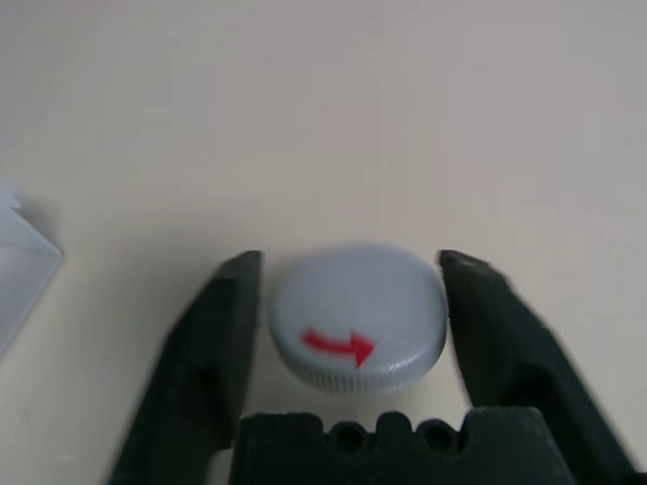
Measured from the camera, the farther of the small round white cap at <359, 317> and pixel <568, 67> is pixel <568, 67>.
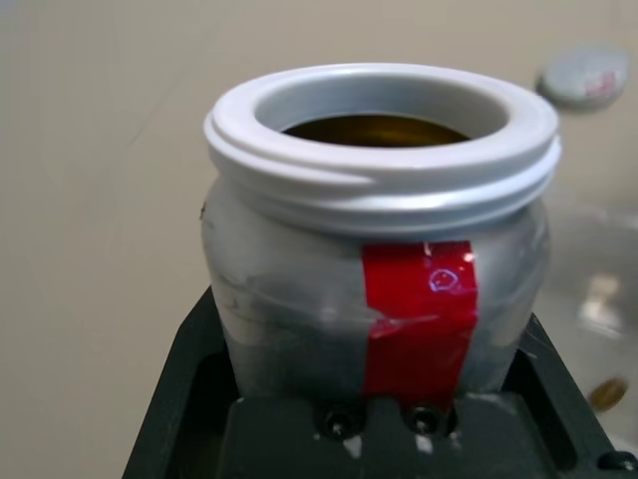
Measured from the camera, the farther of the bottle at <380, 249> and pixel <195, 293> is pixel <195, 293>.
